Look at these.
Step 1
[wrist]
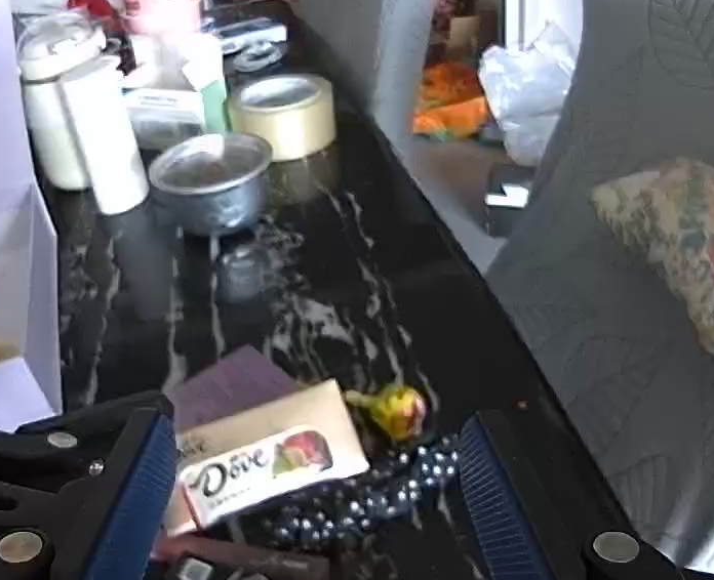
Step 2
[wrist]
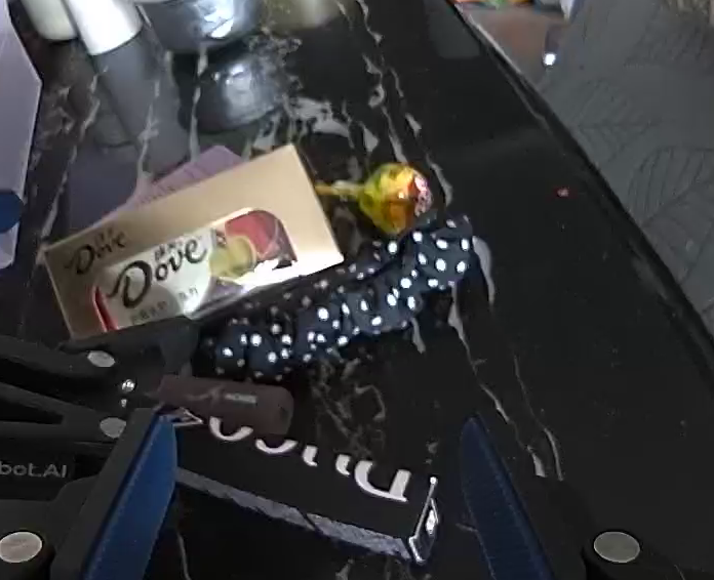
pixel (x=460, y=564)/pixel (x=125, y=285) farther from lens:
Pixel (x=125, y=285).
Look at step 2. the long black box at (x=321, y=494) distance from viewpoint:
16 cm.
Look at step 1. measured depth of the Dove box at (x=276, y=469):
28 cm.
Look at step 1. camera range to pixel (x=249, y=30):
84 cm.
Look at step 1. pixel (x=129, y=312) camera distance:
43 cm.
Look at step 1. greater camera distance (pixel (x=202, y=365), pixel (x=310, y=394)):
Pixel (x=202, y=365).
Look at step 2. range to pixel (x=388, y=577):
17 cm.
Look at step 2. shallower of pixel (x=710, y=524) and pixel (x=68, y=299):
Pixel (x=710, y=524).
